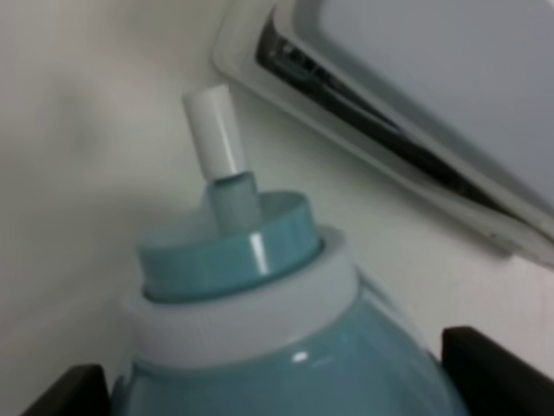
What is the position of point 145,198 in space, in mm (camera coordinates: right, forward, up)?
(-42, 182, 3)

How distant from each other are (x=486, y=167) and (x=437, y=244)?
0.226 feet

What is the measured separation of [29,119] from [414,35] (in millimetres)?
119

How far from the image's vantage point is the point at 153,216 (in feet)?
0.598

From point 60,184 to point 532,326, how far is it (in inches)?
6.50

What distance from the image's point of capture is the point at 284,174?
0.186m

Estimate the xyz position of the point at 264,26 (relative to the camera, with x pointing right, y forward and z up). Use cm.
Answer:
(-0.4, 17.5, 5.5)

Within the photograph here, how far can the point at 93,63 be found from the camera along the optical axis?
17.7 cm

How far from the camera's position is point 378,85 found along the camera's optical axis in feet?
0.396

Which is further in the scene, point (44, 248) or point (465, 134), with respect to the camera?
point (44, 248)

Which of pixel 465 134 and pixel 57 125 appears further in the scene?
pixel 57 125

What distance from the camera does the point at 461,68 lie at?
12.0 centimetres

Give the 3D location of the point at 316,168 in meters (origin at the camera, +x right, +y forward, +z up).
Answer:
(0.013, 0.187, 0.013)

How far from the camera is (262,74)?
0.179m

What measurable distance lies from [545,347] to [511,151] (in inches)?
4.24

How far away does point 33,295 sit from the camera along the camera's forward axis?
18.0 centimetres

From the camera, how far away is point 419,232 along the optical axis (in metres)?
0.193

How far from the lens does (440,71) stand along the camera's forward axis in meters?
0.120

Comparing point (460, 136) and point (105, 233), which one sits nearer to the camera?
point (460, 136)

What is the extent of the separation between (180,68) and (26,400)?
11.4 cm

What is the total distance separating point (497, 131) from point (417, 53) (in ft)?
0.082
